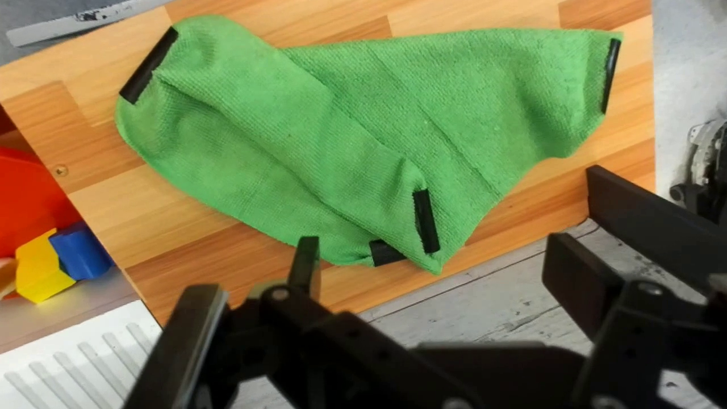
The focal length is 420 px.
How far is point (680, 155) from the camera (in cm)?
100.0
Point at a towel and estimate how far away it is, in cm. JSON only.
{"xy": [272, 136], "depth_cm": 24.4}
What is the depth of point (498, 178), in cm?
28.9
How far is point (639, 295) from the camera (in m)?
0.120
